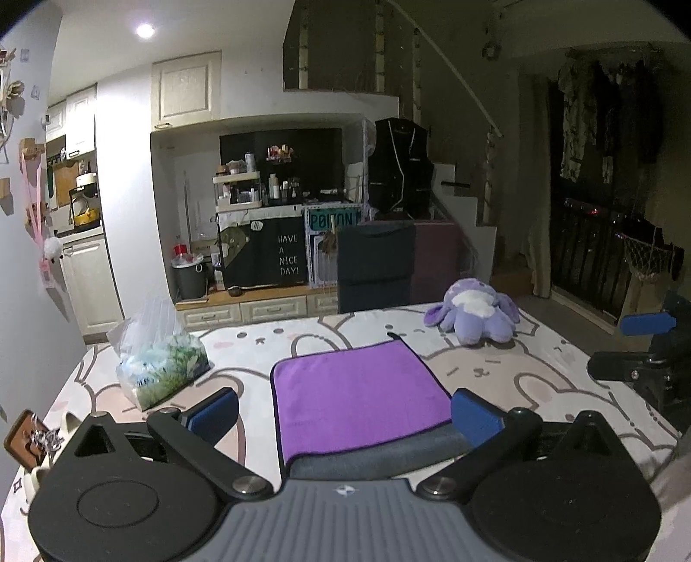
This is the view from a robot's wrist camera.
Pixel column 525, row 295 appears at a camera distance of 112 in.
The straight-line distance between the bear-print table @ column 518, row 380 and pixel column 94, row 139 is 102 in.
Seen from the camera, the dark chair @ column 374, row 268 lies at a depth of 57 in.
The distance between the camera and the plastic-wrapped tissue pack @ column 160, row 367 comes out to 20 in.
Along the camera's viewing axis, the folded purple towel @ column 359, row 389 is 22 in out.
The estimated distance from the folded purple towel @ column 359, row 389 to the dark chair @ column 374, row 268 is 38 in.
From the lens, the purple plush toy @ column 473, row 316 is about 27 in away.
